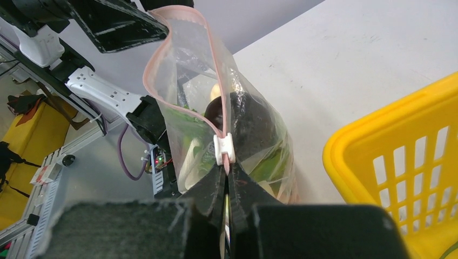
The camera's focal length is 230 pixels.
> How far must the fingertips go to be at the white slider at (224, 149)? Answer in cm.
3.2 cm
